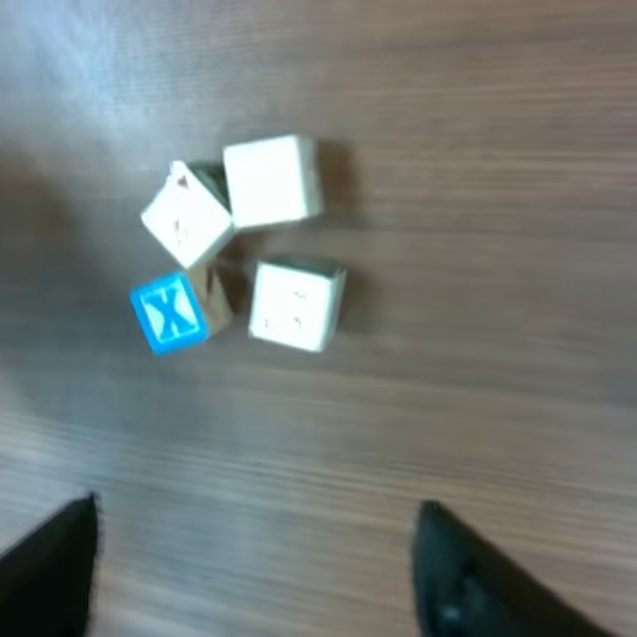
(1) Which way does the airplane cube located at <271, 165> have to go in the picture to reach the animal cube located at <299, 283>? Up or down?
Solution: down
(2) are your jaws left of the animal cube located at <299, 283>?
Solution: yep
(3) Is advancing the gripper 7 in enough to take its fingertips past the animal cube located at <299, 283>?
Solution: yep
